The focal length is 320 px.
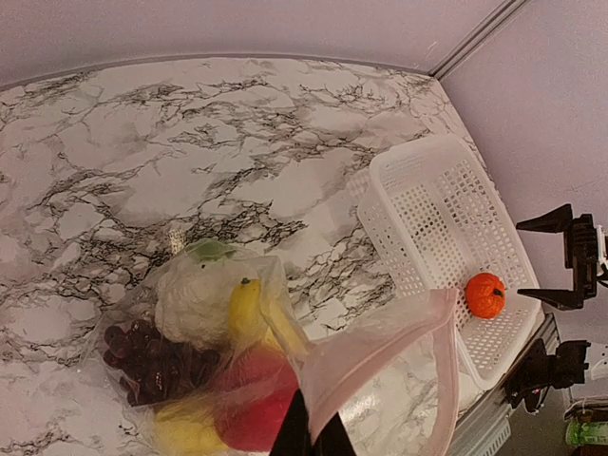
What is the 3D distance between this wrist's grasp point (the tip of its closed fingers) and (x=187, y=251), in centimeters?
29.3

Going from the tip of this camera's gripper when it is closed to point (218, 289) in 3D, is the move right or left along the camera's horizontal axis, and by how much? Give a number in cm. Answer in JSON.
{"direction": "left", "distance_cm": 8.0}

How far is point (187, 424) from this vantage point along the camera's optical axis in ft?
0.633

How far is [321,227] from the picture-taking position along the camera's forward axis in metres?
0.442

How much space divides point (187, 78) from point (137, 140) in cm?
13.8

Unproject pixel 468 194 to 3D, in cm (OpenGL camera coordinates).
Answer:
(28.6, 7.2, -52.7)

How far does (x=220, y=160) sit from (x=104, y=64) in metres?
0.266

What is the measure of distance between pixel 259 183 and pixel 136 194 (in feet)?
0.533

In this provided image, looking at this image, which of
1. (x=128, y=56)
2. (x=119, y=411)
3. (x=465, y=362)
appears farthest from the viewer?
(x=128, y=56)

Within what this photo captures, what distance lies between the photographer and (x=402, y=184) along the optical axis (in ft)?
1.739

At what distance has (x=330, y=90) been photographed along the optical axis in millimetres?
549

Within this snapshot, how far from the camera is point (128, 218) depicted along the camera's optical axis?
13.12 inches

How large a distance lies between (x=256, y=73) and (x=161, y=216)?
296 mm

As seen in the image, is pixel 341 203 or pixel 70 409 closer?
pixel 70 409

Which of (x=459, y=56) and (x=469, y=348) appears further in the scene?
(x=459, y=56)

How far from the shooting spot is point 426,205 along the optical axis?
54.8cm

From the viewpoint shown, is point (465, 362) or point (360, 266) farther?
point (360, 266)

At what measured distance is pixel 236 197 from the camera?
402mm

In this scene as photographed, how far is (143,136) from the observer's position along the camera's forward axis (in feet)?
1.219

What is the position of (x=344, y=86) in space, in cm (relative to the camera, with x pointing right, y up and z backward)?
(6.6, 28.4, -57.2)

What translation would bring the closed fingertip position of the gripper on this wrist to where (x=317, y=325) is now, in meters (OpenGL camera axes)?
(0.009, -0.060, -0.298)

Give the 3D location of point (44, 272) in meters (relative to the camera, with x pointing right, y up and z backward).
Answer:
(-0.294, -0.042, -0.269)

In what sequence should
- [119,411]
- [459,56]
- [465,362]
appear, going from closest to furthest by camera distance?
[119,411] < [465,362] < [459,56]

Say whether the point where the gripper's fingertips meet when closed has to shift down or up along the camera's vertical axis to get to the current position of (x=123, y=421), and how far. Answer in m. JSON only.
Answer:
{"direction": "down", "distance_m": 0.143}

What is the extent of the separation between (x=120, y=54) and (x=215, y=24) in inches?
6.28

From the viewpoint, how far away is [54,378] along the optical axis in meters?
0.240

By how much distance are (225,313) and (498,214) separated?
1.568 ft
